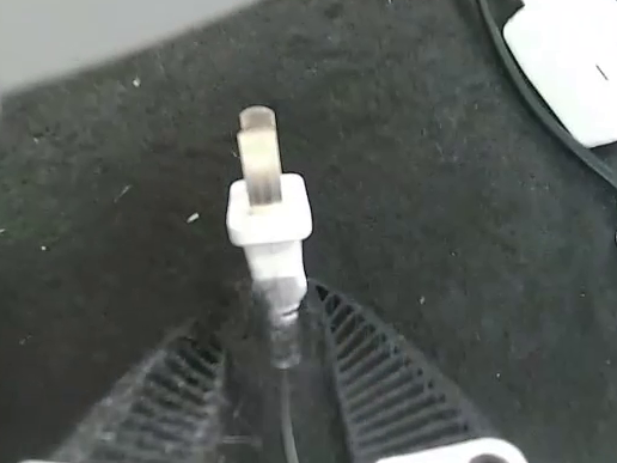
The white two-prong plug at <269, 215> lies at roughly 10.9cm from the camera.
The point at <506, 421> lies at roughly 17.7cm from the camera.
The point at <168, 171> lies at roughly 16.1cm from the camera.
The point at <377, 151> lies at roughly 16.9cm from the camera.
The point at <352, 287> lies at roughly 16.9cm from the camera.
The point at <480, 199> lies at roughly 17.4cm from the camera.
